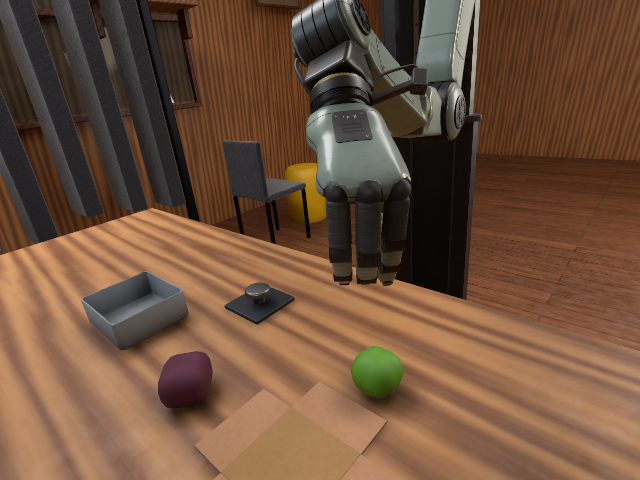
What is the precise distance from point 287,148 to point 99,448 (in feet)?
13.854

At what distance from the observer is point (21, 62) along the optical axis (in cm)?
195.0

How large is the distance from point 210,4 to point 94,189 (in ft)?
7.329

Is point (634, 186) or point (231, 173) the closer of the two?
point (231, 173)

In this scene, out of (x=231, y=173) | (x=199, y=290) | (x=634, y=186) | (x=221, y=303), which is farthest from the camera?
(x=634, y=186)

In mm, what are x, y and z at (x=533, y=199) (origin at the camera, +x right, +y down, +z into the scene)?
(2072, -393, 3627)

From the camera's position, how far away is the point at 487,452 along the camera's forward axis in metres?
0.370

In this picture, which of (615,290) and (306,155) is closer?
(615,290)

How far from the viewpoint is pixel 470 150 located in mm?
981

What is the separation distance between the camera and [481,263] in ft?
8.408

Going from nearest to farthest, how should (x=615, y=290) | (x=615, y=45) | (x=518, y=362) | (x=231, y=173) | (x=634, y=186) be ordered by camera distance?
(x=518, y=362) → (x=615, y=290) → (x=231, y=173) → (x=634, y=186) → (x=615, y=45)

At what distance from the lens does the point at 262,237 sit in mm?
3394

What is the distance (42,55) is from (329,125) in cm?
222.4

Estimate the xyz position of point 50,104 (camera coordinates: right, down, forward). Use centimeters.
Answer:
(-139.6, -70.2, 193.6)

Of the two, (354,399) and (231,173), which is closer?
(354,399)

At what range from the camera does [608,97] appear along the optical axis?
4.497 meters

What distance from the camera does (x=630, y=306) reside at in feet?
6.500

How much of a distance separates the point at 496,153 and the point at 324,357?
5.854m

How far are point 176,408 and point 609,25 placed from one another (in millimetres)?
5805

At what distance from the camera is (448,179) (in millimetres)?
1007

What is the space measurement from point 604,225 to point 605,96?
256.6 cm

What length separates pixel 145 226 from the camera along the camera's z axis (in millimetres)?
1131

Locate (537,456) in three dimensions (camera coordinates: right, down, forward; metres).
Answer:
(0.210, 0.209, 0.362)
